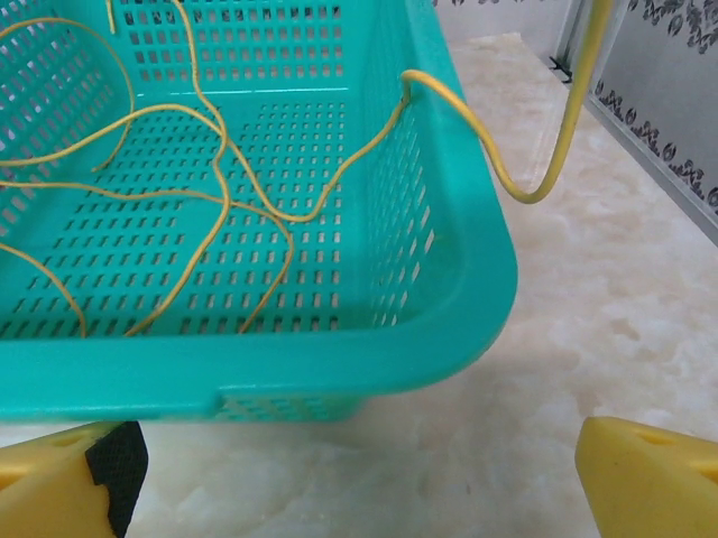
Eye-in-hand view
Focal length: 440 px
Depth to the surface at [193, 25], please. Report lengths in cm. About 33.1 cm
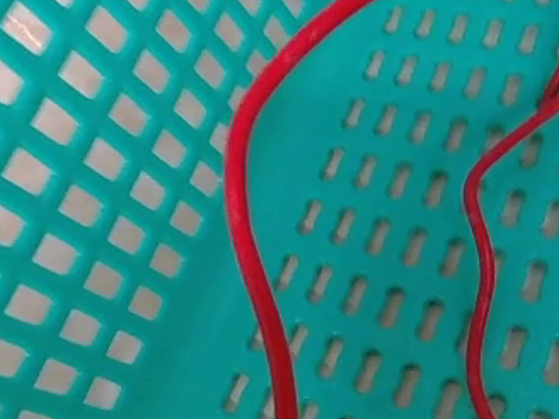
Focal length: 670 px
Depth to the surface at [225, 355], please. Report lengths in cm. About 15.3 cm
